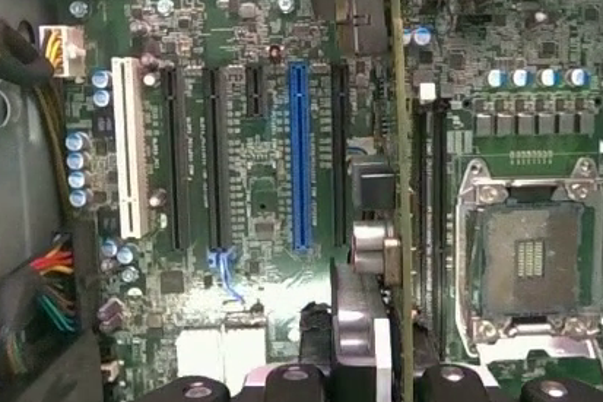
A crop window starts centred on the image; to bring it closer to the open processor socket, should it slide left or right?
right

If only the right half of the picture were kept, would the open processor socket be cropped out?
no

